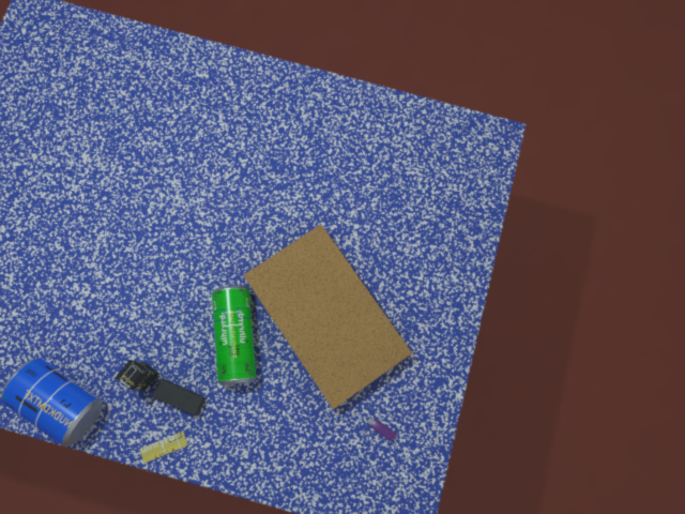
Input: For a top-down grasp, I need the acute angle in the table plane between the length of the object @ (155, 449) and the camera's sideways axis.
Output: 22°
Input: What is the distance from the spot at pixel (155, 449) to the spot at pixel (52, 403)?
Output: 15.1 cm
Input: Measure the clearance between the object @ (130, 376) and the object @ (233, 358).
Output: 8.5 cm
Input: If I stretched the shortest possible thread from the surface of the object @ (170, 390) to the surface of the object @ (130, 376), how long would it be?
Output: 0.9 cm
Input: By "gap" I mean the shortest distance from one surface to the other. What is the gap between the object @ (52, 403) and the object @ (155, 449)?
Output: 7.3 cm
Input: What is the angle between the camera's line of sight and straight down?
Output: 12°
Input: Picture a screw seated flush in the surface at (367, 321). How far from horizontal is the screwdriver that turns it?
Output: 90°
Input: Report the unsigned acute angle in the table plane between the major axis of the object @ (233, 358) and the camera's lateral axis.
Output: 84°
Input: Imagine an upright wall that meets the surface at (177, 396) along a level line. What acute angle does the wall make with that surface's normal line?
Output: 0°
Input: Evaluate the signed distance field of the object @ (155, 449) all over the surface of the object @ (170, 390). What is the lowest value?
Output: 2.7 cm
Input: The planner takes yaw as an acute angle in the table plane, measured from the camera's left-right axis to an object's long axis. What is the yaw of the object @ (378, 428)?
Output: 34°
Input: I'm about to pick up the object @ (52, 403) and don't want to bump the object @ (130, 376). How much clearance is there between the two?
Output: 4.2 cm
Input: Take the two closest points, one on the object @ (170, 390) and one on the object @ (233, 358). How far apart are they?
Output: 2.9 cm
